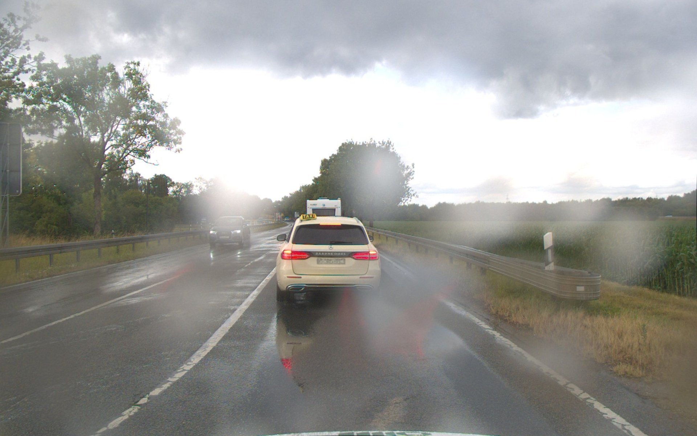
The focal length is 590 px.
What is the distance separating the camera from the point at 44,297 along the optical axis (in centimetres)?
1162

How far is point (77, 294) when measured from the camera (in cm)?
1163

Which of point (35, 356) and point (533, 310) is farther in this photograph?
point (533, 310)

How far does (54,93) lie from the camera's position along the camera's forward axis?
3179 centimetres

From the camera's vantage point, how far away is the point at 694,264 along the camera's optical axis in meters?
16.9

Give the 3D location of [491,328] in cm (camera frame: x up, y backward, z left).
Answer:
(-150, -806, -189)

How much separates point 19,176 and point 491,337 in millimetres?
21854

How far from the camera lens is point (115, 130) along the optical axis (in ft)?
116

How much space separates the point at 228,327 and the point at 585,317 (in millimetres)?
4965

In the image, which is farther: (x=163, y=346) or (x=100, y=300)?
(x=100, y=300)

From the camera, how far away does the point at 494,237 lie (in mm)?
37819

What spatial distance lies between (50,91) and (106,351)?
3155 centimetres

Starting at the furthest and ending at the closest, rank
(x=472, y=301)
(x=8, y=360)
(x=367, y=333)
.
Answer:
(x=472, y=301) > (x=367, y=333) > (x=8, y=360)

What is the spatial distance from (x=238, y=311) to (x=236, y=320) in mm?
890

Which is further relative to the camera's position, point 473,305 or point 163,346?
point 473,305

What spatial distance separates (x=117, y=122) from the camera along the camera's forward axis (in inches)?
1451

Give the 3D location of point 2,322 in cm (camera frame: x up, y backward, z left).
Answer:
(-151, -856, 514)

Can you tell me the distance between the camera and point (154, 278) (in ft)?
48.4

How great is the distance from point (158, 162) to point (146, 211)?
105 feet

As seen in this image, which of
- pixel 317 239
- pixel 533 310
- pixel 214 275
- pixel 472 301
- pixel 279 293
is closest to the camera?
pixel 533 310

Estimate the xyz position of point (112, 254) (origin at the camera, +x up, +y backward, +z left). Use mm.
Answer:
(-1622, -25066, 10340)

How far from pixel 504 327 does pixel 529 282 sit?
1.10m

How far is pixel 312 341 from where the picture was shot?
30.5ft
